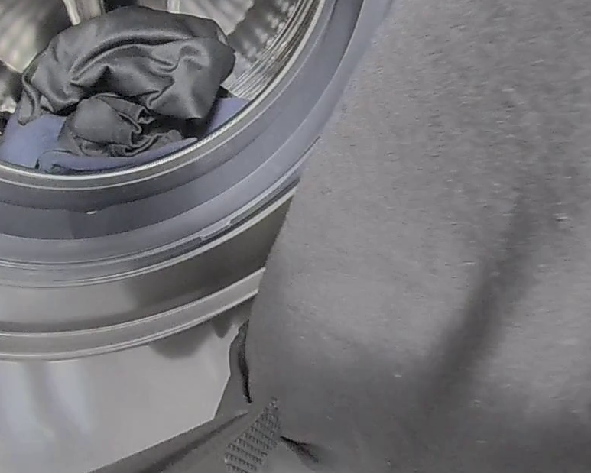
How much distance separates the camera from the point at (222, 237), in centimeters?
28.0cm.
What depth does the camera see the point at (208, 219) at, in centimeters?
Looks like 26.7cm.
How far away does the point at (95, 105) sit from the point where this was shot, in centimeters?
31.7cm or so.
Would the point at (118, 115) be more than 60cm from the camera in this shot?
No.
